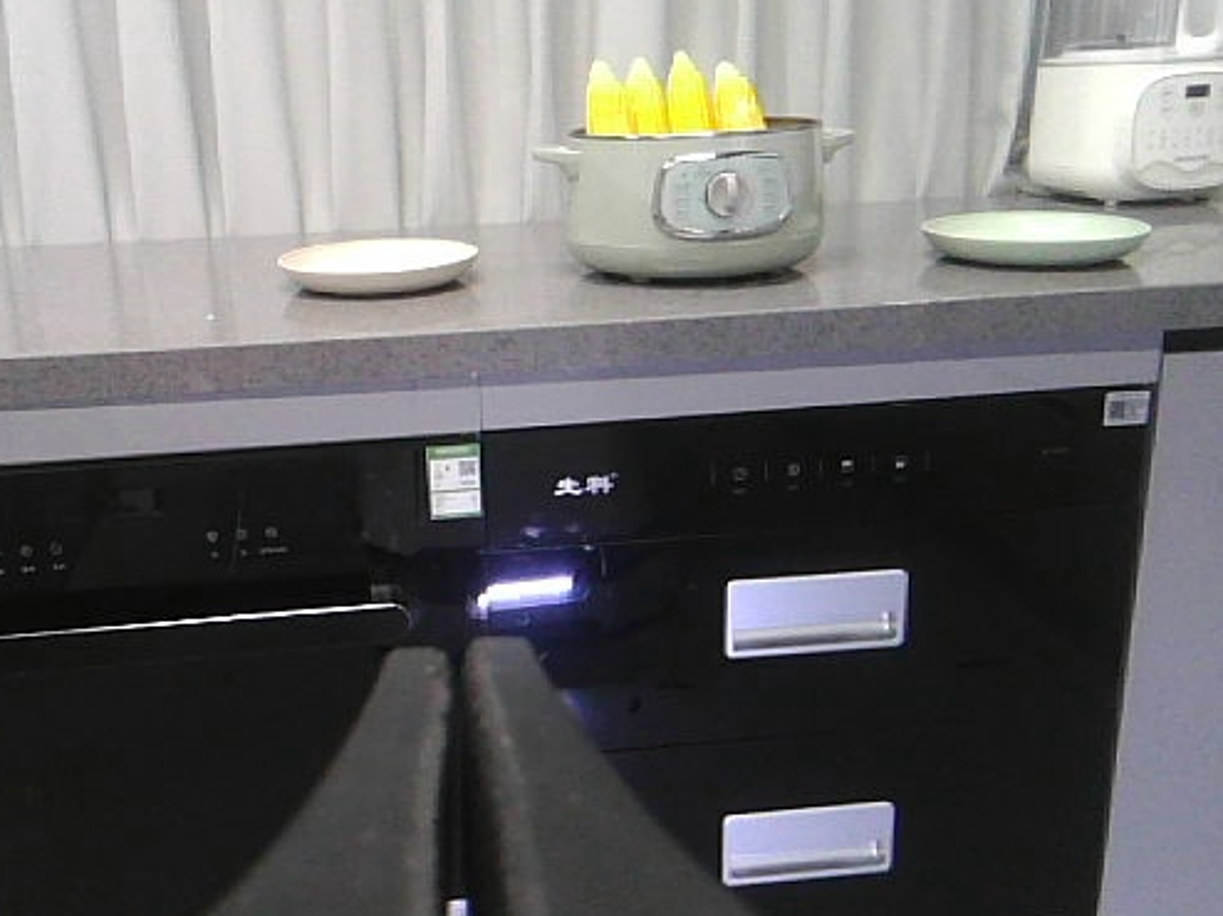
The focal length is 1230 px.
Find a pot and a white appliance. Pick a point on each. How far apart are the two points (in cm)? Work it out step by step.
Pot: pixel (696, 204), depth ≈ 106.6 cm
White appliance: pixel (1137, 112), depth ≈ 141.4 cm
Offset in the image plane ≈ 59.3 cm
Depth offset = 141.4 - 106.6 = 34.8 cm
Distance = √(offset in the image plane² + depth offset²) = √(59.3² + 34.8²) = 68.8 cm
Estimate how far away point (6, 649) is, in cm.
101.7
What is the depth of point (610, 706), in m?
1.110
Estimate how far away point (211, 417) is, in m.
0.997
